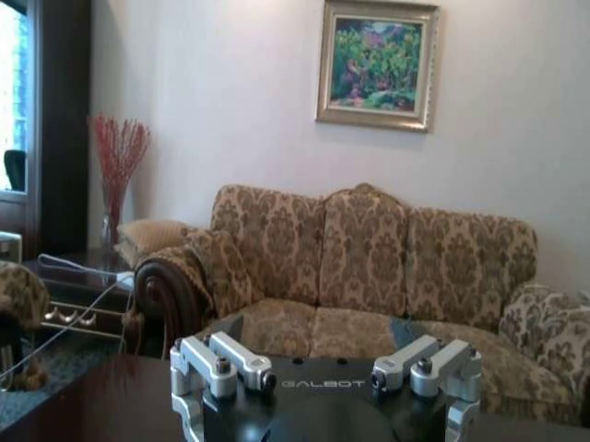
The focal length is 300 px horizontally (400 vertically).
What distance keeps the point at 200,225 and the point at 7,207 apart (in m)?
1.28

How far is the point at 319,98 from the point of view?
222.8cm

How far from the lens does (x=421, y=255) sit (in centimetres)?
188.4

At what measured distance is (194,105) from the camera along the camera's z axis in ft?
7.65

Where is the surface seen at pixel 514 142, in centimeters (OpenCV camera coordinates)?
(152.9, -44.3, 211.0)

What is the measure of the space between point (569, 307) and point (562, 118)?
3.870 feet

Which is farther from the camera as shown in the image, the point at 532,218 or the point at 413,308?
the point at 532,218

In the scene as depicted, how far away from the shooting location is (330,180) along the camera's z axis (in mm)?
2256

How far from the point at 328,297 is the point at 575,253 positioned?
176.2 centimetres

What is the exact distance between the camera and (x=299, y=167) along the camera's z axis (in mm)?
2273

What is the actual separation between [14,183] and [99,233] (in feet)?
1.87

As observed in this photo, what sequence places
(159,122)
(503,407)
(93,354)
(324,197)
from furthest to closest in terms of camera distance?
(159,122) → (324,197) → (93,354) → (503,407)

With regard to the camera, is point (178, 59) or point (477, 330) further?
point (178, 59)

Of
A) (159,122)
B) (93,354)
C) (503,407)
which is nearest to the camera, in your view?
(503,407)

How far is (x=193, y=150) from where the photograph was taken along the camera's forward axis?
2346 millimetres

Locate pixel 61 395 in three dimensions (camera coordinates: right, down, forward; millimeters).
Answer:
(-617, 331, 772)

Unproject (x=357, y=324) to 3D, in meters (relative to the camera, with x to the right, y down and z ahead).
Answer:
(0.312, 0.396, 1.601)

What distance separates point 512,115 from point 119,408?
2.56 m

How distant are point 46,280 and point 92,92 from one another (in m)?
1.37

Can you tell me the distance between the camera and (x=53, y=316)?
5.201 feet

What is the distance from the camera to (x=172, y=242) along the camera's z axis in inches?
75.26

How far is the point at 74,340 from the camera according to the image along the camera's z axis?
1.63 meters
